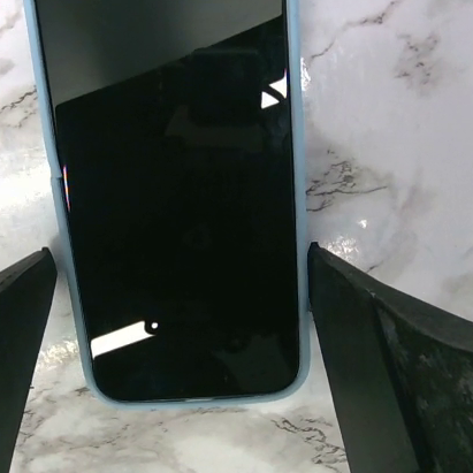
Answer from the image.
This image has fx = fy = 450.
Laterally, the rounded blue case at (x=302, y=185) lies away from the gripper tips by 1.5 inches to the right.
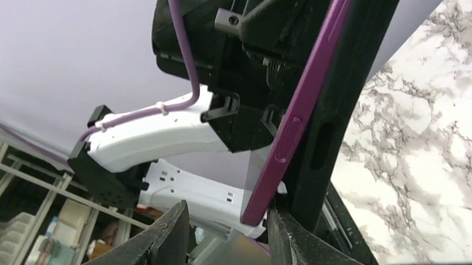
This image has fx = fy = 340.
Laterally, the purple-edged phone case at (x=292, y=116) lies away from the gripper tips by 0.9 inches to the right.
